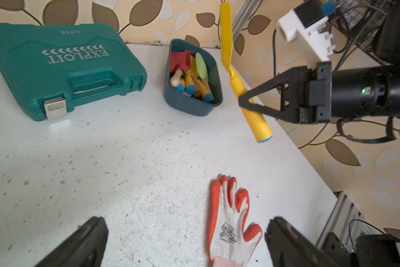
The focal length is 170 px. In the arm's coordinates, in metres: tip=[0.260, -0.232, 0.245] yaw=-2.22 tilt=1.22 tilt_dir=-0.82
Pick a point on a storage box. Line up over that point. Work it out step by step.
Storage box: pixel (189, 106)
Spot straight below the gripper: (119, 263)
Error right in the picture ~ 0.094 m
Error up in the picture ~ 0.313 m
Picture right, in the arm's axes = (cos(yaw), sin(yaw)) = (cos(-2.22), sin(-2.22)) = (-0.605, -0.797)
Picture up, in the arm's axes = (-sin(yaw), cos(yaw)) = (0.797, -0.605)
Move = error right * picture right + error up * picture up = 0.094 * (-0.605, -0.797) + 0.313 * (0.797, -0.605) = (0.193, -0.264) m
Goal = tip + move = (0.260, -0.232) + (0.193, -0.264) = (0.453, -0.496) m
Distance to move = sqrt(0.193**2 + (-0.264)**2) = 0.327 m
Lined up before moving (within 0.02 m)? 0.327 >= 0.02, so no
